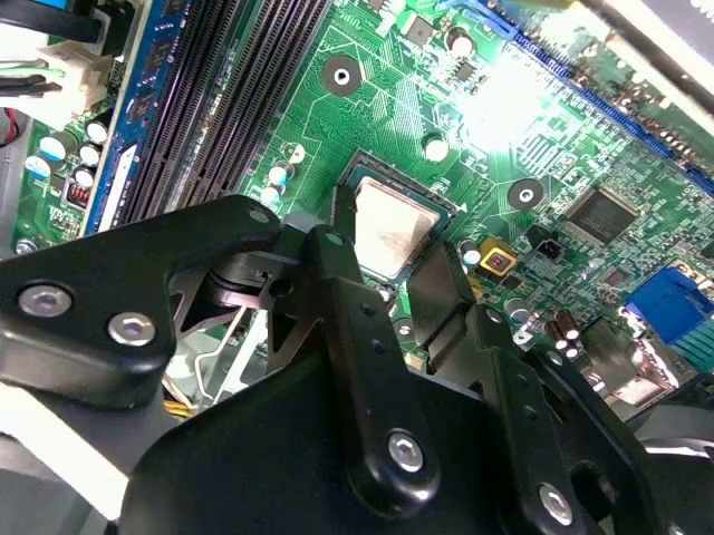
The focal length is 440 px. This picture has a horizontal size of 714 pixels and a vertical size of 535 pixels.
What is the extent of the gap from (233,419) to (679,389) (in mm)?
137

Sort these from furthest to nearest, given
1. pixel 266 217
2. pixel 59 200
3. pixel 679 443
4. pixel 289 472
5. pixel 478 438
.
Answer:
pixel 59 200 > pixel 679 443 > pixel 266 217 > pixel 478 438 > pixel 289 472

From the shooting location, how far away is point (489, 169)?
152 millimetres

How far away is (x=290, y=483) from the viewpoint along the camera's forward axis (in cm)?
5.9

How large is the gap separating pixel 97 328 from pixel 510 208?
138 millimetres

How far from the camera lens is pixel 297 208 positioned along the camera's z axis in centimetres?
16.2

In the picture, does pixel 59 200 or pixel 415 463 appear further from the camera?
pixel 59 200

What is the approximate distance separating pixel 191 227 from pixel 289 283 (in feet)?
0.099

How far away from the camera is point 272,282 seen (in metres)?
0.112

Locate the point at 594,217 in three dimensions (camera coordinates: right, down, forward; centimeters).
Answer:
(8.7, -1.7, 16.0)

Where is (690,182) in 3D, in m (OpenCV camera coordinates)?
(0.116, -0.029, 0.151)

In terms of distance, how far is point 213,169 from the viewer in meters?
0.148

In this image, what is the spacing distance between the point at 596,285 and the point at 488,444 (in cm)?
12.2

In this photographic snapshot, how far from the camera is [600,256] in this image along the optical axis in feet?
0.557

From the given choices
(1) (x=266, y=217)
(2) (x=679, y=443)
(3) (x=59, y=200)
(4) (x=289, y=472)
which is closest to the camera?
(4) (x=289, y=472)

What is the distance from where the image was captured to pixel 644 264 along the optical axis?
0.171 m

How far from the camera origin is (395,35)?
0.423 feet

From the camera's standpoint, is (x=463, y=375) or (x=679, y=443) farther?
(x=679, y=443)

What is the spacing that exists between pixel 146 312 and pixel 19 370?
0.69 inches

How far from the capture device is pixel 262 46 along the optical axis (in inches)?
5.07

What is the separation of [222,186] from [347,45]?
0.062 metres

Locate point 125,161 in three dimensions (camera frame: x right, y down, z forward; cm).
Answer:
(-6.8, -3.1, 12.9)

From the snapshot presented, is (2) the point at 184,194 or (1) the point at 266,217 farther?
(2) the point at 184,194
